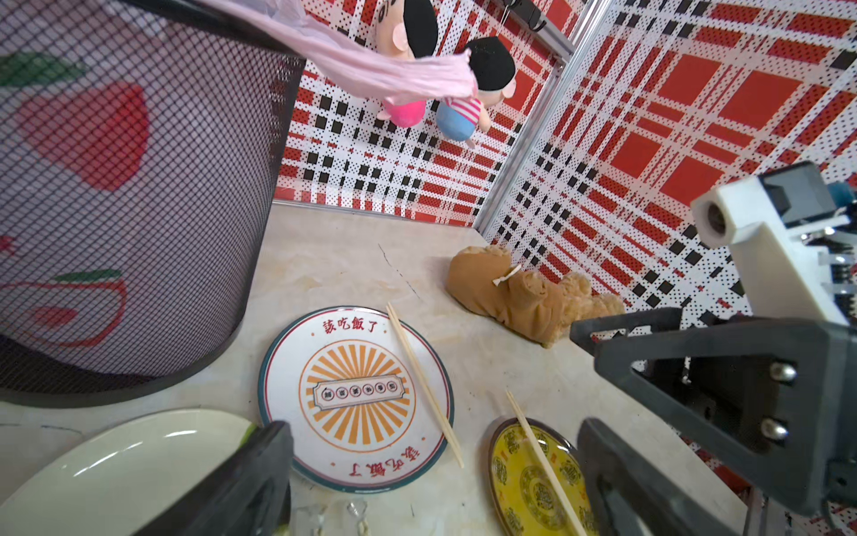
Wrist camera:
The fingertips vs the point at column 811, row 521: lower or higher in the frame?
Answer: higher
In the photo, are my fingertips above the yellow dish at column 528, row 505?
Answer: yep
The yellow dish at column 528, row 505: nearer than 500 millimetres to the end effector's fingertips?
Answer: yep
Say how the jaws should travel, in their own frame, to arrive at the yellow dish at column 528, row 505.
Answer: 0.097 metres to the right, 0.255 metres down, 0.108 metres forward
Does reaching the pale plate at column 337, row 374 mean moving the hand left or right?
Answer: left
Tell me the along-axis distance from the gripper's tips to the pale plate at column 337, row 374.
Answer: 0.178 metres
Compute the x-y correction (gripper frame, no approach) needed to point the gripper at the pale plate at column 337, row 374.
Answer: 0.103 metres to the left, 0.158 metres down
